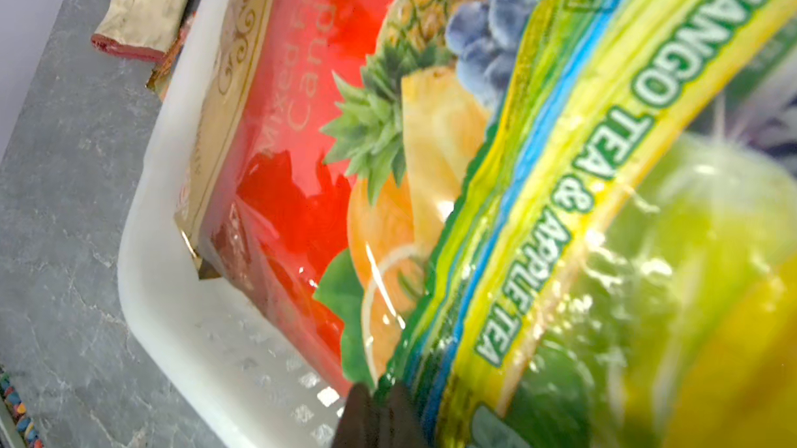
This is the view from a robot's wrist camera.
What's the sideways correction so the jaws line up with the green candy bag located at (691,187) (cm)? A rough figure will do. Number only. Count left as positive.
-4
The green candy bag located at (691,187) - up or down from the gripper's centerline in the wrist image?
up
